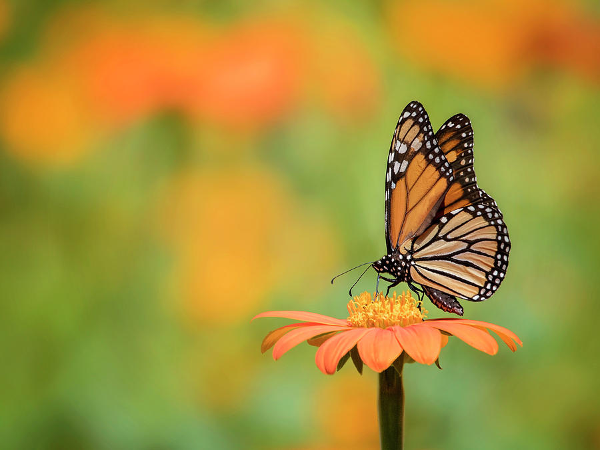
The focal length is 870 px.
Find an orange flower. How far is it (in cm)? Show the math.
Position in the image: (381, 334)
Edges: (265, 338), (515, 334)
Apparent size = sqrt((515 - 265)^2 + (338 - 334)^2) = 250 px
Physical size: about 6.9 cm
Depth = focal length * physical size / apparent size = 870 * 6.9 / 250 = 24.0 cm
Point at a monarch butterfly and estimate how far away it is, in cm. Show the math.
Position in the image: (439, 215)
Edges: (415, 101), (461, 313)
Apparent size = sqrt((461 - 415)^2 + (313 - 101)^2) = 217 px
Physical size: about 7.5 cm
Depth = focal length * physical size / apparent size = 870 * 7.5 / 217 = 30.1 cm
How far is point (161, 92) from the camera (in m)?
0.416
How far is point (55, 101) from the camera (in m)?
0.422
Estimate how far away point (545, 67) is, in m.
0.428
